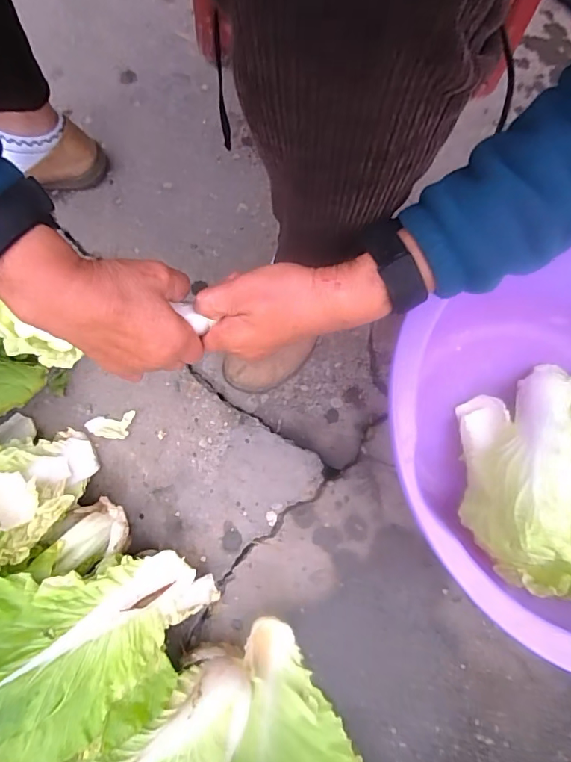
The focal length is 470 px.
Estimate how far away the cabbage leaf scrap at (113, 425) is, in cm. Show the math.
Edges: (83, 424), (136, 414)
Physical size ≈ 6.6 cm
Size in the image = √((136 − 83)² + (424 − 414)²) = 54 px
Depth = focal length × physical size ÷ size in the image = 470 × 6.6 ÷ 54 = 57.4 cm
